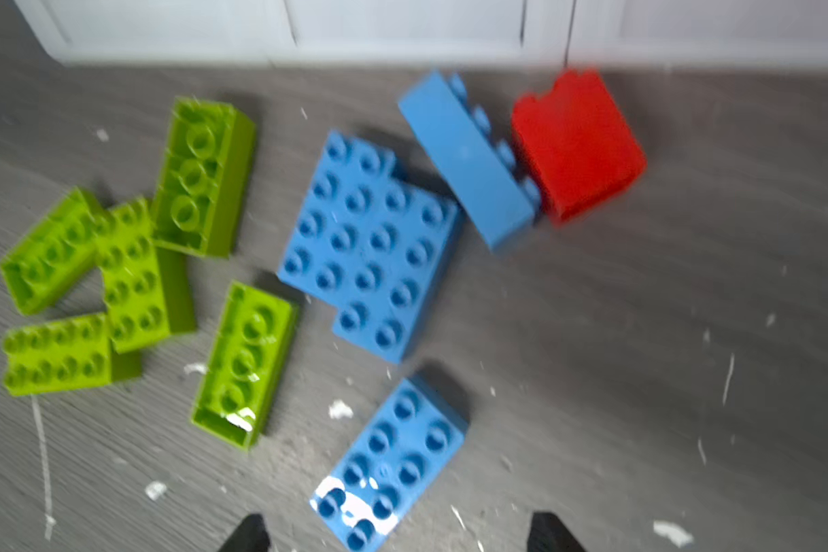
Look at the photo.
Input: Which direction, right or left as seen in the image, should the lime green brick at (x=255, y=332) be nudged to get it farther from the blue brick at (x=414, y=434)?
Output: left
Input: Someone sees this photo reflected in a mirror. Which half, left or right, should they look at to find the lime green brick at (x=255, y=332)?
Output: right
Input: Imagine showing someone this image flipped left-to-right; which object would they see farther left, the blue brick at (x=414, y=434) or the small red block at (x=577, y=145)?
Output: the small red block
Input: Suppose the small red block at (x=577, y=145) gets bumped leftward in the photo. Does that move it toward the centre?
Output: yes
